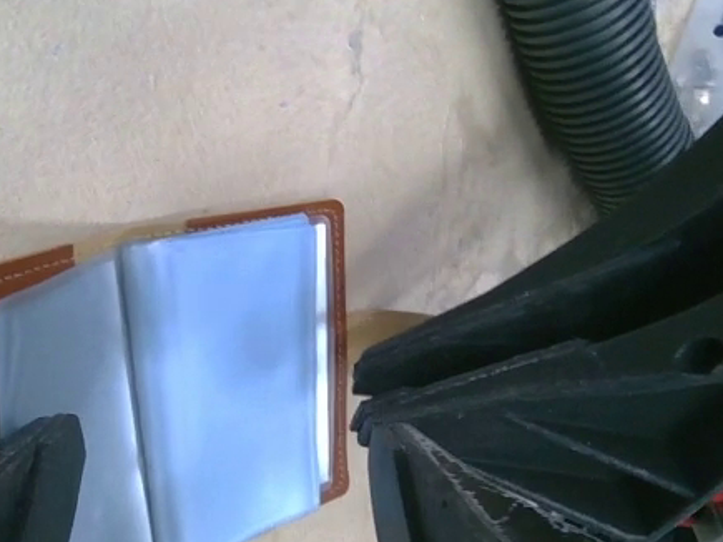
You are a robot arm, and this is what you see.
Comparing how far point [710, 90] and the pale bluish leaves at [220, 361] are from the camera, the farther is point [710, 90].
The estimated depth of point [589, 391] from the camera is 17cm.
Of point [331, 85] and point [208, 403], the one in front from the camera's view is point [208, 403].
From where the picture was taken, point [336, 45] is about 23cm away.
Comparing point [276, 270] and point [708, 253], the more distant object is point [276, 270].
